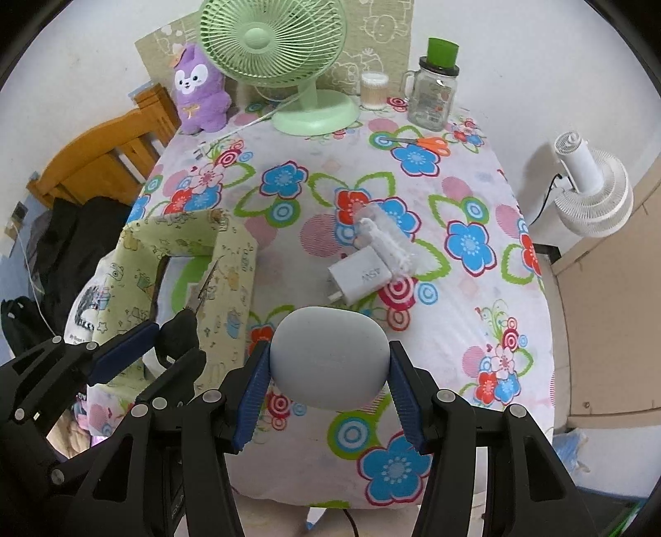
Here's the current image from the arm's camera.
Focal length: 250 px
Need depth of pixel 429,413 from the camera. Approximately 6.8 centimeters
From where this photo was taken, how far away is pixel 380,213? Approximately 26.5 centimeters
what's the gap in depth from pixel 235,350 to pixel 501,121 Approximately 21.6 centimeters
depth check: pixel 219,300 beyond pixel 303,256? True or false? False
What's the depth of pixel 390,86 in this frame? Approximately 43.3 centimeters
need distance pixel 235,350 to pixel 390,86 Approximately 59.3 centimeters
